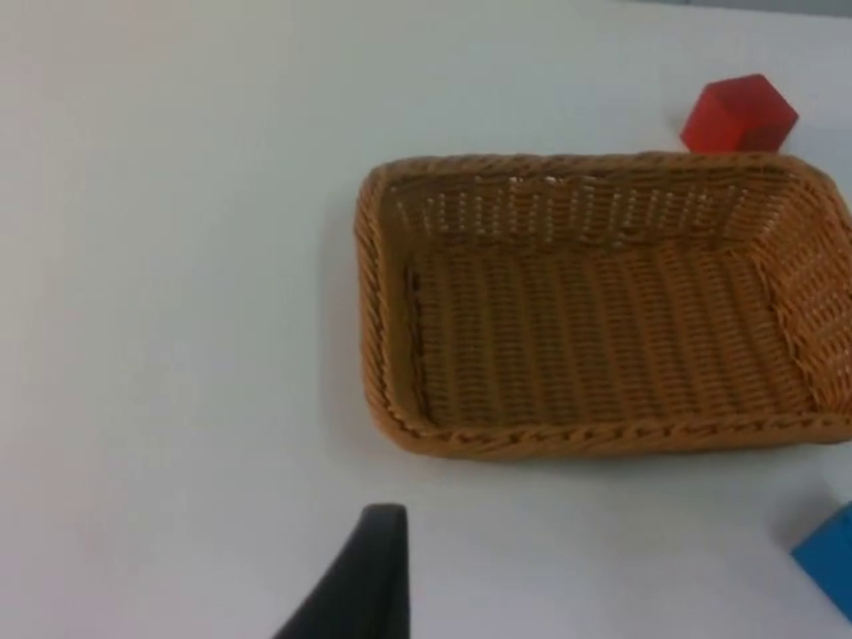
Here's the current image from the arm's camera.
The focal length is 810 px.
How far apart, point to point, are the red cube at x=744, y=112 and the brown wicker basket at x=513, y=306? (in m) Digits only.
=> 0.220
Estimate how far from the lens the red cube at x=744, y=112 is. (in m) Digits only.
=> 0.558
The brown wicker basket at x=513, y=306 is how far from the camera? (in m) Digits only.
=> 0.495
